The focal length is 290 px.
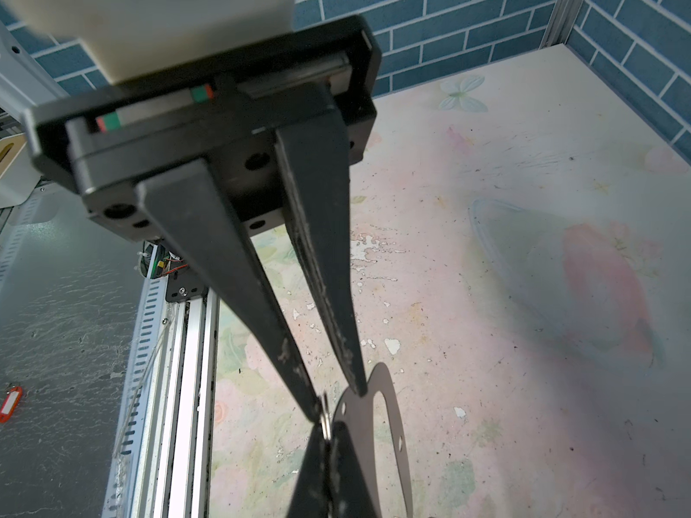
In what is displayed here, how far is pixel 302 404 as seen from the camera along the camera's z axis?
94 mm

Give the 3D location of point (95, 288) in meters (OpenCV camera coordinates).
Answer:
(-0.453, 0.050, 0.495)

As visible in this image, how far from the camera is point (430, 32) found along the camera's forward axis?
0.608 meters

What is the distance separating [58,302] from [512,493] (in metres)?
0.730

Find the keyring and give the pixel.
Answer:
(10, 405)

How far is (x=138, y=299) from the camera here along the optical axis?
470 mm

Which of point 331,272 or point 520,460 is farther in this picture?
point 520,460

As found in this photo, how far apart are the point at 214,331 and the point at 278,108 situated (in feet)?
1.393

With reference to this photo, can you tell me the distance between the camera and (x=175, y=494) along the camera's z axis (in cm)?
32.8

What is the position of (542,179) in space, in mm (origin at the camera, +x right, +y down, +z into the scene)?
(299, -112, 473)

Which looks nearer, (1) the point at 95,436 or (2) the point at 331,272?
(2) the point at 331,272

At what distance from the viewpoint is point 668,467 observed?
293 millimetres

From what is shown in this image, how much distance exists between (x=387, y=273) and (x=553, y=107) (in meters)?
0.415

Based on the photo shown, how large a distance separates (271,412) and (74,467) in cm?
27.9

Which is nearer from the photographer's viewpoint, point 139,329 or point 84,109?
point 84,109

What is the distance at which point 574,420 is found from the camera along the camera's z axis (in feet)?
1.049

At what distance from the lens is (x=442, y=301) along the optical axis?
40.0cm

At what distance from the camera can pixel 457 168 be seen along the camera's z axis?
1.664 ft
